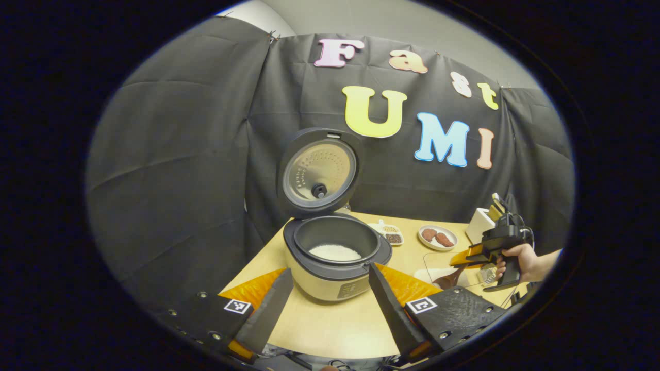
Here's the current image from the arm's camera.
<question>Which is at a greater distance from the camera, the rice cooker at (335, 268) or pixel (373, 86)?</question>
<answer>Pixel (373, 86)</answer>
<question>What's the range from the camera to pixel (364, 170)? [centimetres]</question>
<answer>89.0 centimetres</answer>
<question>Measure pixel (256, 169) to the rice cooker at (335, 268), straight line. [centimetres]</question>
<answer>83.7 centimetres</answer>
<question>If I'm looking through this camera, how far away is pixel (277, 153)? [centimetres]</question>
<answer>89.2 centimetres</answer>
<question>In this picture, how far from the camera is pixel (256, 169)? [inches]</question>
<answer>36.3 inches</answer>
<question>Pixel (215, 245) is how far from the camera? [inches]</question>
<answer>27.1 inches</answer>
